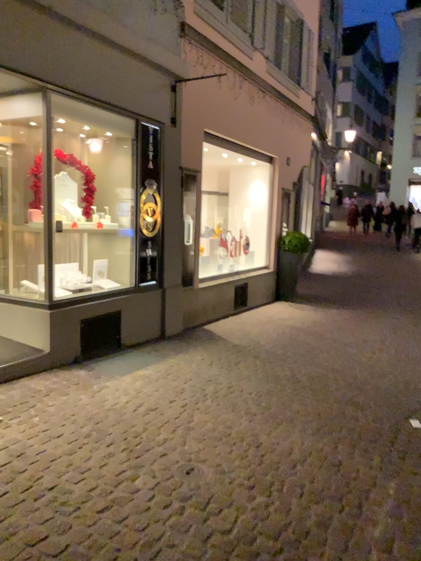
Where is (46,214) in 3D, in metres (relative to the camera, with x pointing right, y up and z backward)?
(-1.42, 0.52, -4.06)

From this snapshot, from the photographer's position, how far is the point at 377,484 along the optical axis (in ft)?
8.73

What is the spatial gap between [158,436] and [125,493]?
0.68 m

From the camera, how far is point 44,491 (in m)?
2.27

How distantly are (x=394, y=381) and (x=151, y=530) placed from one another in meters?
3.47

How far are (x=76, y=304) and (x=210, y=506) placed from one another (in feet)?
8.40

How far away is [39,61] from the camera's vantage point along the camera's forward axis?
12.3 feet

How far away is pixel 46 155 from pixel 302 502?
3.27 m

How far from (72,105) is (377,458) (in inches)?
146

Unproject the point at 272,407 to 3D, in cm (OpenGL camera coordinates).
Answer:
(49, -104, -368)

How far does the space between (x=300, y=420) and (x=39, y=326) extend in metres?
2.38

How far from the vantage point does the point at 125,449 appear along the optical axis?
276 cm

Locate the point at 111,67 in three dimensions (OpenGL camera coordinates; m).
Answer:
(-0.95, 2.00, -4.54)

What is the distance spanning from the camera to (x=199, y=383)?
4.05 meters

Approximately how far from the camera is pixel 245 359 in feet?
16.0

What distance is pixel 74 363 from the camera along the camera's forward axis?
14.1 ft

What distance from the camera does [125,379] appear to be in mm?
3979

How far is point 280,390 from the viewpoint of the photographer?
4.10 metres
